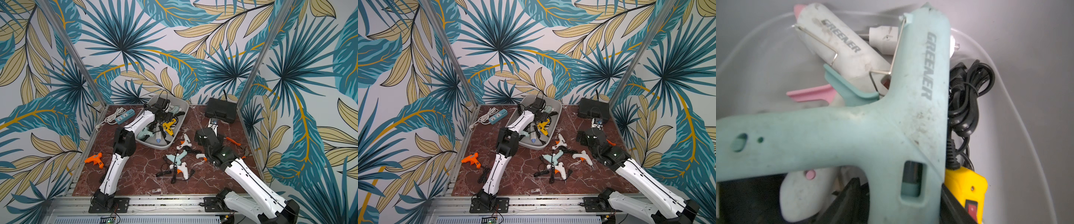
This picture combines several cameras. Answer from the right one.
fingertip proximity the white glue gun seen at column 840, row 45 or the mint glue gun seen at column 890, row 126 ... the mint glue gun
